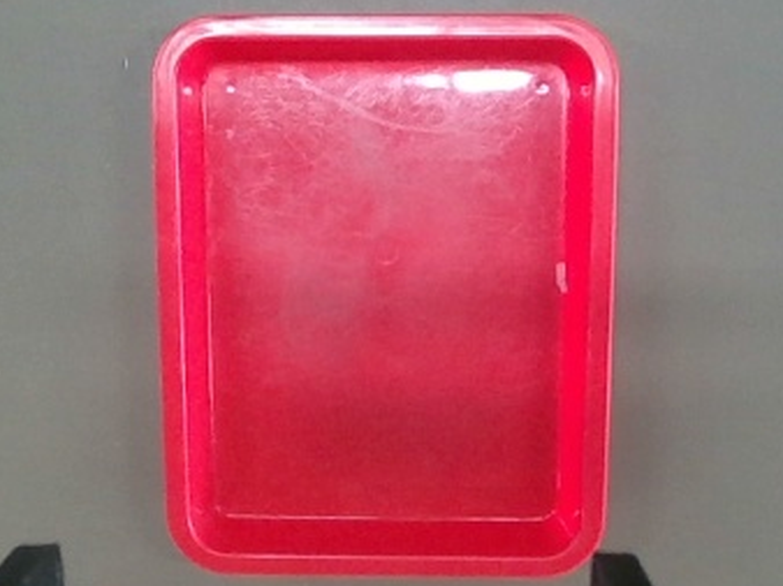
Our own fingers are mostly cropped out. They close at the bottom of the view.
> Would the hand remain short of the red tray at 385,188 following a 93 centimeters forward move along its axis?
no
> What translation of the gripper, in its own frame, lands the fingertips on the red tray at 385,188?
0.9 centimeters to the right, 4.9 centimeters up, 38.8 centimeters forward
